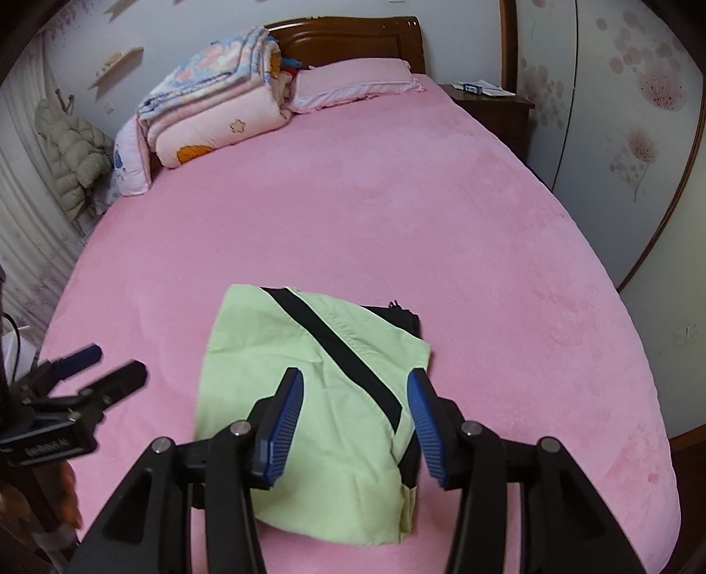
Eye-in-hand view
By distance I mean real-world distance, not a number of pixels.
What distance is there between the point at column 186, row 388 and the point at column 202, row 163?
~95.1 centimetres
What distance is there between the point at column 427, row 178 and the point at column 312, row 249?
~29.9 centimetres
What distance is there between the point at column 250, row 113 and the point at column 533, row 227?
~104.8 centimetres
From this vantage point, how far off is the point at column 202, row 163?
Depth: 93.1 centimetres.
